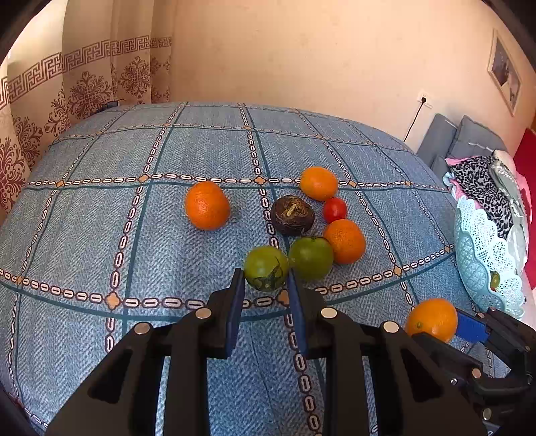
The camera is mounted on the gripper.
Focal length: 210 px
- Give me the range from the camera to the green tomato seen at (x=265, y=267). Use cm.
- It's roughly 11 cm from the lens.
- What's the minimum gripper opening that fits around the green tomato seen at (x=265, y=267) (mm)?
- Something like 26 mm.
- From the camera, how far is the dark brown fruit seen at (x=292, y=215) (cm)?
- Around 17 cm.
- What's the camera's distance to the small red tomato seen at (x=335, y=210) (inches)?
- Around 7 in.
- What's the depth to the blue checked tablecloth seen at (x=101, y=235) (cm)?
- Maybe 14 cm.
